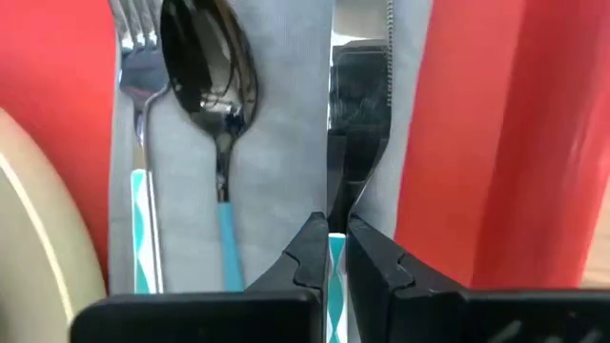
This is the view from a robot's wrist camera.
[request] Toward which side of the frame must the grey napkin located at (276,124) be moved to get to the fork located at (133,57)? Say left or right.
[reply] Left.
[request] Relative to the knife located at (360,95), which way is the teal-handled spoon located at (205,57) in the photo: right or left?
[reply] Left.
[request] Is 0.8 inches forward too short, in the sense that the gripper's fingertips would stop short of the fork located at (133,57)? Write 1 for yes and 0 for no.
[reply] 1
[request] Will the fingertips stop short of the teal-handled spoon located at (205,57) if the gripper is pushed forward 1.7 inches? Write 1 for yes and 0 for no.
[reply] 0
[request] For moving the fork located at (133,57) to the grey napkin located at (276,124), state the direction in the image: up or down.
[reply] Down.
[request] Vertical direction only, in the image: which way is the teal-handled spoon located at (205,57) from the grey napkin located at (276,124), up or down?
[reply] Up.
